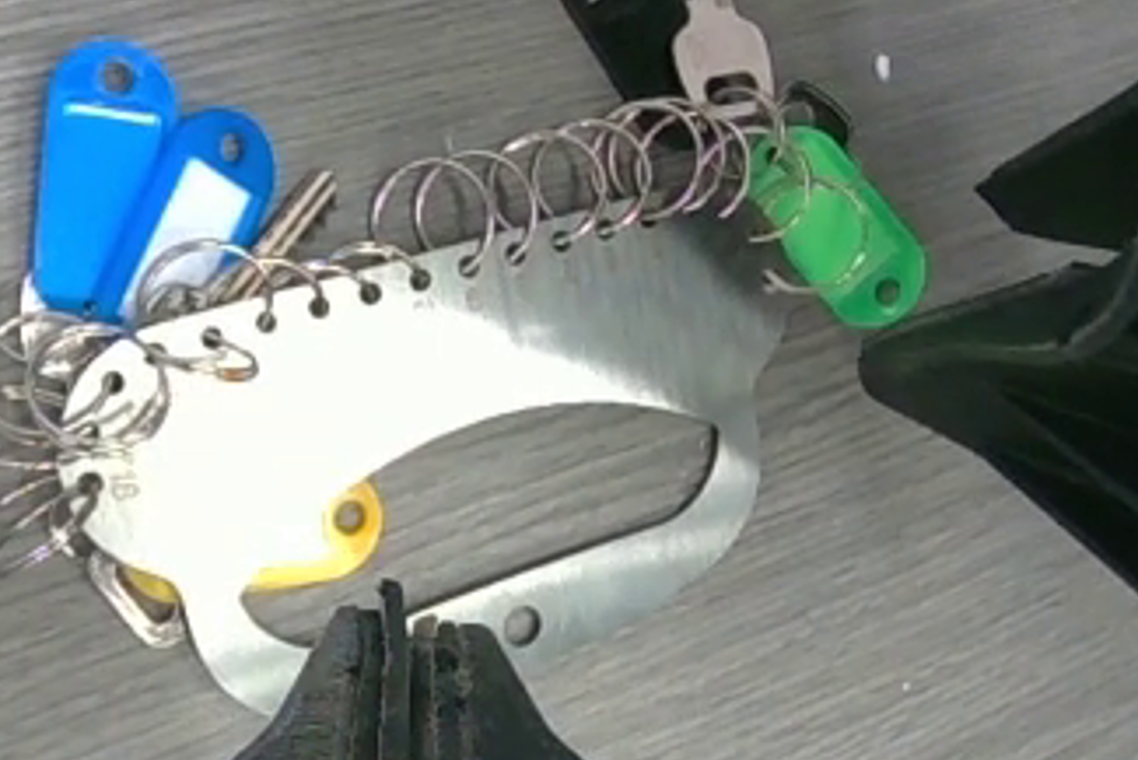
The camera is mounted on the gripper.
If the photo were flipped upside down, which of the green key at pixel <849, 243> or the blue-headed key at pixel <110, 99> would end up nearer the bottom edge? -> the blue-headed key
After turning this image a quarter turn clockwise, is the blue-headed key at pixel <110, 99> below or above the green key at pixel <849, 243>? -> above
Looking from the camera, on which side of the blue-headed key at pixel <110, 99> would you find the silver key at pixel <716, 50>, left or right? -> right
